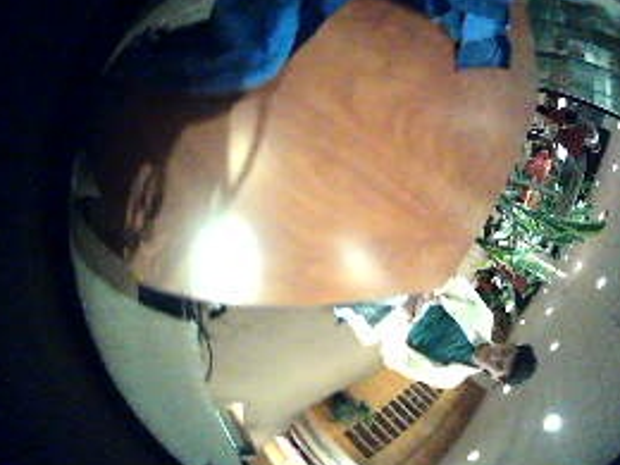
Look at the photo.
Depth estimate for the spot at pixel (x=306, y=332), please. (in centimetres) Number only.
156.8
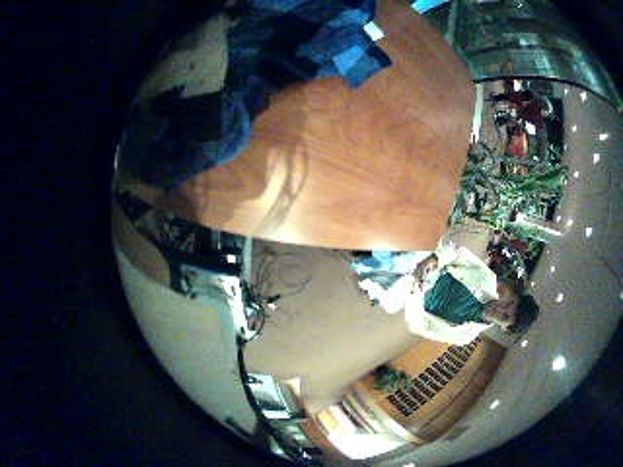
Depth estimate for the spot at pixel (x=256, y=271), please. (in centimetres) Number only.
76.3
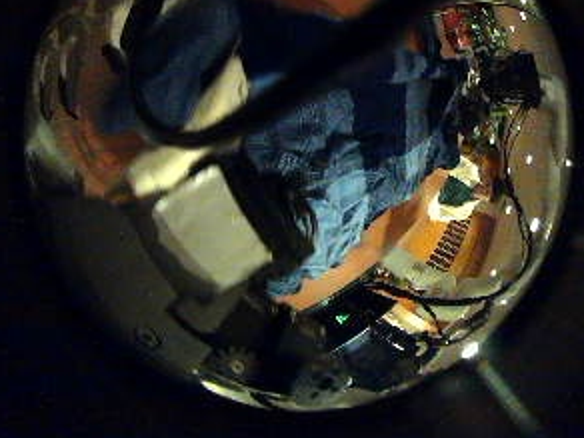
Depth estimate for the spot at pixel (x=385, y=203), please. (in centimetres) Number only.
15.8
